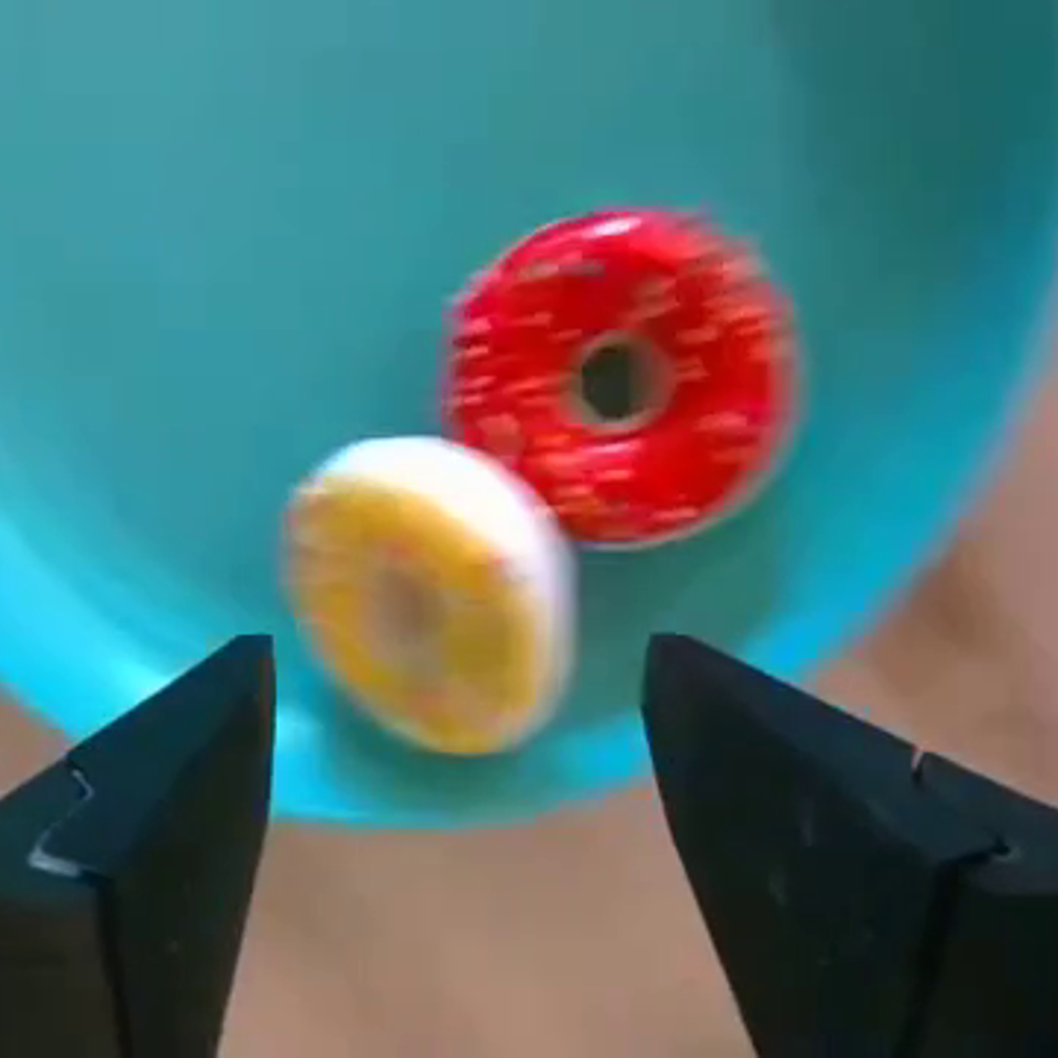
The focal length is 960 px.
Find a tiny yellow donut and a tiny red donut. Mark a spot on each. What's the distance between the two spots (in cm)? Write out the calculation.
Tiny yellow donut: at (430, 598), depth ≈ 13.3 cm
Tiny red donut: at (621, 374), depth ≈ 13.8 cm
Difference across the image ≈ 4.2 cm
Depth difference = 13.8 - 13.3 = 0.5 cm
Total distance = √(difference across the image² + depth difference²) = √(4.2² + 0.5²) = 4.2 cm
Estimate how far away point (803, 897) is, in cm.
7.5
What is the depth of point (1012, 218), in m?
0.131
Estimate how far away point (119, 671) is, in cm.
16.8
